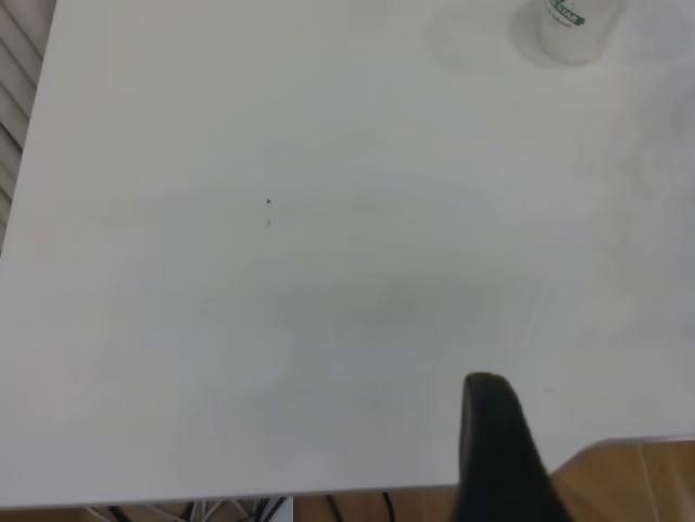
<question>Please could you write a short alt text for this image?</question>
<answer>A mostly bare white tabletop seen from above, with a pale cup near the top right.</answer>
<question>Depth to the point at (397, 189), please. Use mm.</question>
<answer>556 mm</answer>
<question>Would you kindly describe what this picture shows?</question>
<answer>The picture looks down on a largely empty white table with a light cup bearing green print near the top edge, a dark finger-like shape rising from the bottom, and cables and a brown wood-like surface beyond the table's lower edge.</answer>
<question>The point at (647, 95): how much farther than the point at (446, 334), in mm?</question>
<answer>84 mm</answer>
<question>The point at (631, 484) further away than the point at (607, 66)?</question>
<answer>yes</answer>
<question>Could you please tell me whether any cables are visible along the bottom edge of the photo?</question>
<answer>Yes, several cables can be seen there.</answer>
